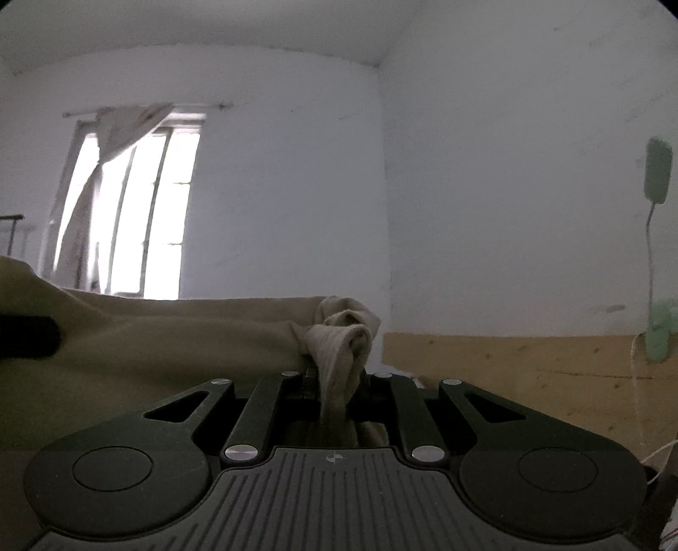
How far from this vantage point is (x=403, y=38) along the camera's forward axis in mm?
1554

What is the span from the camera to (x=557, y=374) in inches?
24.40

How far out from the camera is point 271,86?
164.9 centimetres

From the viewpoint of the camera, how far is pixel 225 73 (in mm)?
1583

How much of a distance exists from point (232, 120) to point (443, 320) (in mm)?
1521

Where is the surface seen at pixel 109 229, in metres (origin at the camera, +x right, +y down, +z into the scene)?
(-1.198, -0.292, 1.384)

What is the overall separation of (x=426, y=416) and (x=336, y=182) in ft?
5.566

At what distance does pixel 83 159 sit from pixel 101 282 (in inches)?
31.69

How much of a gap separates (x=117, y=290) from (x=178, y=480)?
5.739 feet

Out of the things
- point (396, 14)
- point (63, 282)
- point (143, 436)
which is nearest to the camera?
point (143, 436)

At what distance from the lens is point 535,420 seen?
61 mm

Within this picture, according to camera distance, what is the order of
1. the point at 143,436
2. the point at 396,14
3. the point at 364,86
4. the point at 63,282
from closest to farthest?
the point at 143,436, the point at 63,282, the point at 396,14, the point at 364,86

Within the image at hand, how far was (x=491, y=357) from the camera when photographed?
0.862 metres

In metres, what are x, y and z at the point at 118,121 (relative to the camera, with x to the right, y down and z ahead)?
(-1.253, -0.946, 1.364)

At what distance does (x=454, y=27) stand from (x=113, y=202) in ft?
6.490

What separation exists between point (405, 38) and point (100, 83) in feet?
6.631

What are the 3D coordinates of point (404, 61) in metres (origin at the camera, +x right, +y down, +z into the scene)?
(0.432, -1.348, 1.553)

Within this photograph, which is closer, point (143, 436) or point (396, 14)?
point (143, 436)

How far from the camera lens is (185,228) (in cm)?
146.9

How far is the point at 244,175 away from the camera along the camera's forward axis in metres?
1.561

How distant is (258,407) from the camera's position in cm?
7.3

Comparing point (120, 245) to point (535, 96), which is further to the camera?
point (120, 245)

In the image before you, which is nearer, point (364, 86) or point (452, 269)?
point (452, 269)
